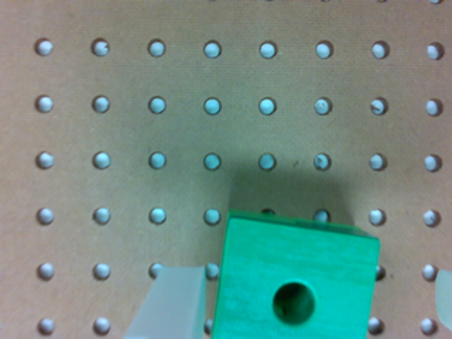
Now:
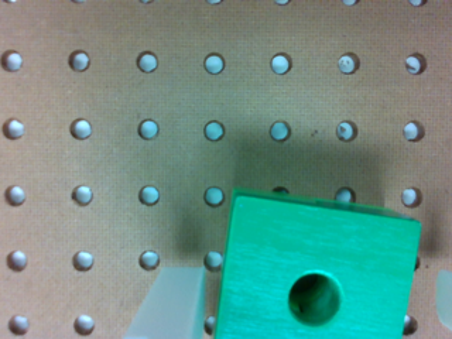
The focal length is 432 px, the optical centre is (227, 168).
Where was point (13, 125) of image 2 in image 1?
[44, 157]
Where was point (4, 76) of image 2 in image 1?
[37, 117]
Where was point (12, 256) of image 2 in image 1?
[40, 268]
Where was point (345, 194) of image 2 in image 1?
[322, 214]
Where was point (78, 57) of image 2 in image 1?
[99, 100]
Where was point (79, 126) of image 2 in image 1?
[100, 158]
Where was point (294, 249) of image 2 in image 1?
[277, 261]
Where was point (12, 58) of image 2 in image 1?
[43, 101]
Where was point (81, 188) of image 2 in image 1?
[100, 210]
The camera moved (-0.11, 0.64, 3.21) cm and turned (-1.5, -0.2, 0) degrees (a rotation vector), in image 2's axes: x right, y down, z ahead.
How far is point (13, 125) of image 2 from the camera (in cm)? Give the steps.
Match in image 1: (44, 157)
Lens distortion: small
Corrected for the turn = (44, 157) rotated by (1.5, 0.2, 0) degrees = (46, 146)
Parallax in x = 46 − 13 = 33 px
Pixels from centre = 46 − 227 = -181 px
Depth = (focal length × move right − pixels from centre × move ahead) ÷ parallax = (432 × (-0.11) − (-181) × 3.21) ÷ 33 = (-47.52 − (-581.01)) ÷ 33 = 533.49 ÷ 33 = 16.2 cm
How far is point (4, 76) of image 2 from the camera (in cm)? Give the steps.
Match in image 1: (37, 117)
Lens distortion: small
Corrected for the turn = (37, 117) rotated by (1.5, 0.2, 0) degrees = (38, 106)
Parallax in x = 38 − 4 = 34 px
Pixels from centre = 38 − 227 = -189 px
Depth = (focal length × move right − pixels from centre × move ahead) ÷ parallax = (432 × (-0.11) − (-189) × 3.21) ÷ 34 = (-47.52 − (-606.69)) ÷ 34 = 559.17 ÷ 34 = 16.4 cm
